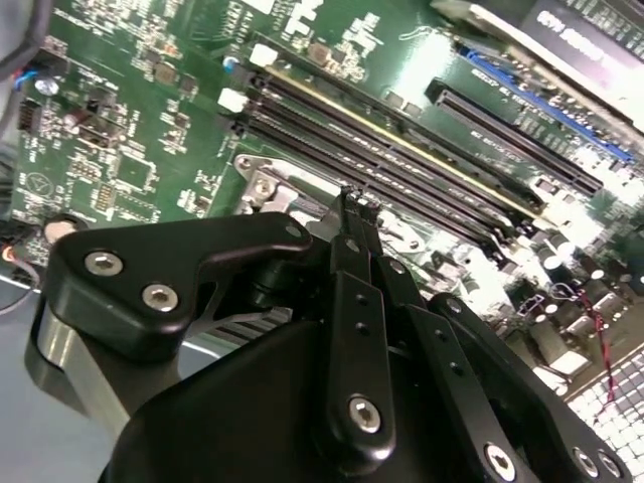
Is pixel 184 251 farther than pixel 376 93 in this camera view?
No

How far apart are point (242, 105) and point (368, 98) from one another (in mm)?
53

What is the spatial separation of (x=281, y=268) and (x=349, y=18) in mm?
105

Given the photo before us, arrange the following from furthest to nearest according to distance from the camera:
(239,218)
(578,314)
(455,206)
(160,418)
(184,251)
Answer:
(578,314) → (455,206) → (239,218) → (184,251) → (160,418)

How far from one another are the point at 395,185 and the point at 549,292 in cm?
11.3

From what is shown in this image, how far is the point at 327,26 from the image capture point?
0.504 ft

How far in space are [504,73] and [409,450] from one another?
13.9 cm

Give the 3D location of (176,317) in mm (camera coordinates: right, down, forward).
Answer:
(-25, 14, 70)

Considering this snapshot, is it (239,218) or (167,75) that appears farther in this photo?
(167,75)

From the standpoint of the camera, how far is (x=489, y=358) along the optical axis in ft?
0.338

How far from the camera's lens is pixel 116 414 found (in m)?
0.064

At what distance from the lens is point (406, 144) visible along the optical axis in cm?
14.3

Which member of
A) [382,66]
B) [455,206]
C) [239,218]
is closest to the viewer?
[239,218]

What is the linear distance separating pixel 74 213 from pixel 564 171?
23.4 centimetres

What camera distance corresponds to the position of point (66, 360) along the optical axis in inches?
2.88

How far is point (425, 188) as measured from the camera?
0.188 metres

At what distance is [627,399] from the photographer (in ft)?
0.630

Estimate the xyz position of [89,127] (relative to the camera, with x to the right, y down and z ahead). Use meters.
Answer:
(-0.096, -0.046, 0.164)

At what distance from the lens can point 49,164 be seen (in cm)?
18.6

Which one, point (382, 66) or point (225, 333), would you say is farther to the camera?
point (225, 333)

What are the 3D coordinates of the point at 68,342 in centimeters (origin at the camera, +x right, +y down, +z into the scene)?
(-4.6, 1.9, 7.2)

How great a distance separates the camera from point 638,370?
0.193m

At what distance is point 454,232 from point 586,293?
0.088 meters
